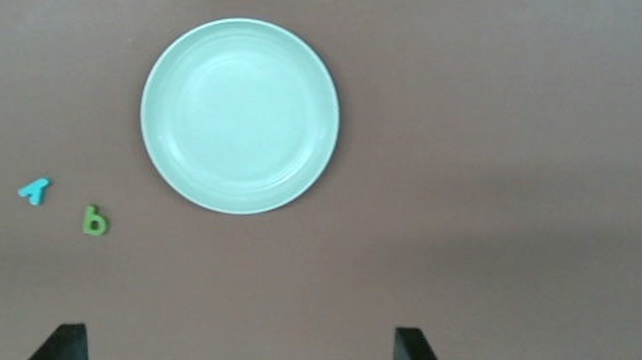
Point to a green plate, then give the depth in m. Answer in JSON.
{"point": [239, 115], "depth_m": 0.545}

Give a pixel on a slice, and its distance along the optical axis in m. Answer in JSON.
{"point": null, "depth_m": null}

